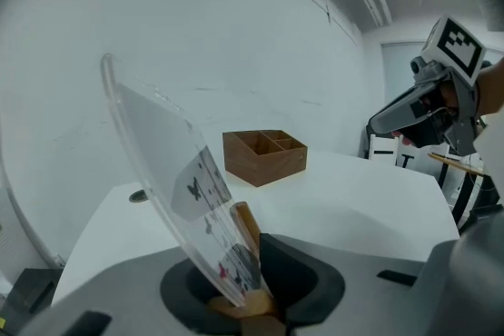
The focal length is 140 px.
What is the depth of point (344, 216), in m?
0.192
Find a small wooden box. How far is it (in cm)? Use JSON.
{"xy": [259, 156], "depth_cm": 28.8}
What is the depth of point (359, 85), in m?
1.434
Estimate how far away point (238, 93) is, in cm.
64.5
